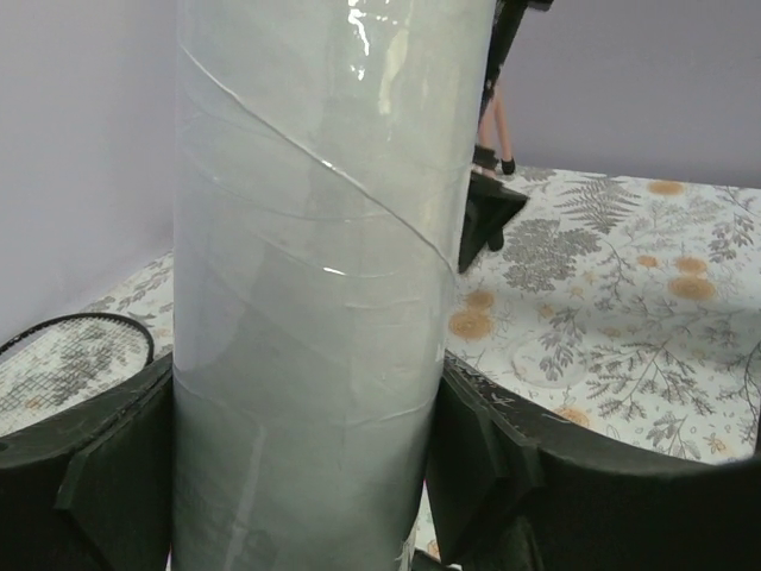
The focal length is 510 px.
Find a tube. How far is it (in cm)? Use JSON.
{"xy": [332, 83], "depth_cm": 7.7}
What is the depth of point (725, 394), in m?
0.401
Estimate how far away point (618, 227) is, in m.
0.604
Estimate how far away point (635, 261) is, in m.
0.551
